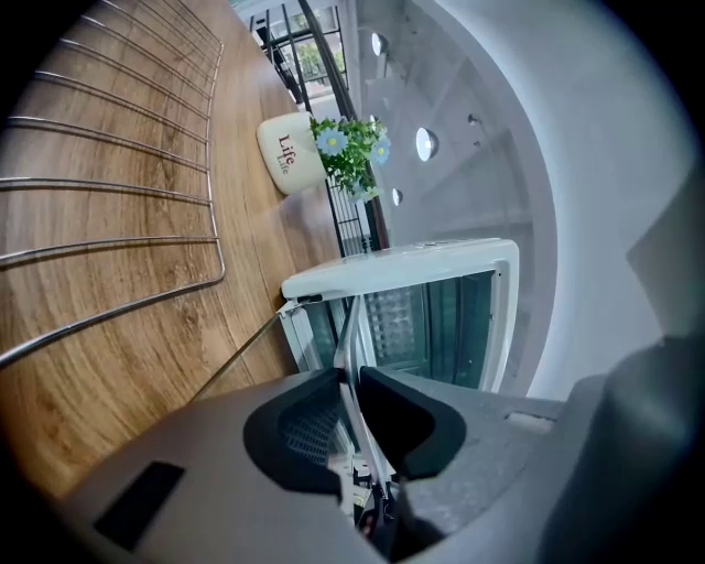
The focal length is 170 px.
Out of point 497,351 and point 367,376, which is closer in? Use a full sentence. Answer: The nearer to the camera, of point 497,351 and point 367,376, is point 367,376.
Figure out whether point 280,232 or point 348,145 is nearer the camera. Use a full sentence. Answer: Of point 348,145 and point 280,232, the camera is closer to point 348,145.
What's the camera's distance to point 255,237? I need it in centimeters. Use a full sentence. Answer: Judging by eye, point 255,237 is 16.6 cm from the camera.
